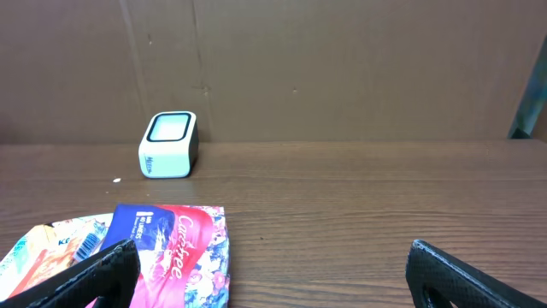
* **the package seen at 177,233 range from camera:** 273 mm.
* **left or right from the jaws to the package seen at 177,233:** Left.
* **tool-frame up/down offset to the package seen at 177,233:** Down: 115 mm.
